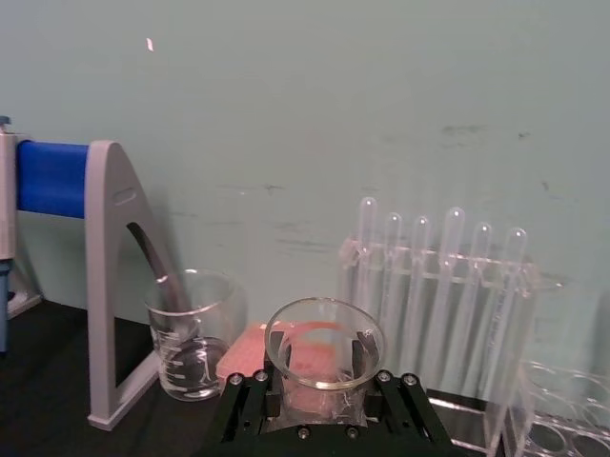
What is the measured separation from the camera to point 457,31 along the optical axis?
11.56 inches

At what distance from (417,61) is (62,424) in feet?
1.586

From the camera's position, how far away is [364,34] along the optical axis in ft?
1.036

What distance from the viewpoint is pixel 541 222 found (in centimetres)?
32.4

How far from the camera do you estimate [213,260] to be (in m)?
0.457

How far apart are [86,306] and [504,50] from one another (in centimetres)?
61.6

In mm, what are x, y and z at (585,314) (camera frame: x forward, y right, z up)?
(341, 260, -79)

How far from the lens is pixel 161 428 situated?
1.219 feet

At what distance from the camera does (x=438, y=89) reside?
312 millimetres

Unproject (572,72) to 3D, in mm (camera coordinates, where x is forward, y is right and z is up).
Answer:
(280, 203, 118)

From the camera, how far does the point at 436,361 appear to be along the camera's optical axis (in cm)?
40.2

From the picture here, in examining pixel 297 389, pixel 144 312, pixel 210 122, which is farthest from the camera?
pixel 144 312

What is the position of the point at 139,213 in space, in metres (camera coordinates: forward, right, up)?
(0.380, -0.166, 0.015)

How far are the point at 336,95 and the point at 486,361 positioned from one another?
308mm

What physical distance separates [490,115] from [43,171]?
41.1 cm

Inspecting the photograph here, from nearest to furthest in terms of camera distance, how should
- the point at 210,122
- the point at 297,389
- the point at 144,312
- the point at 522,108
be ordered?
the point at 297,389
the point at 522,108
the point at 210,122
the point at 144,312

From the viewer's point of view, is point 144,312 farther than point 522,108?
Yes

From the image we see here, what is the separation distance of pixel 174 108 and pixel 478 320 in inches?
15.06

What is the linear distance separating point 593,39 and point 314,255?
0.294 m

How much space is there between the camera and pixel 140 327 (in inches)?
20.83

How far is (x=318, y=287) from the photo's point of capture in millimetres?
422

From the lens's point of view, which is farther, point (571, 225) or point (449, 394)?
point (449, 394)

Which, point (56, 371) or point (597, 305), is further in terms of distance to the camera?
point (56, 371)
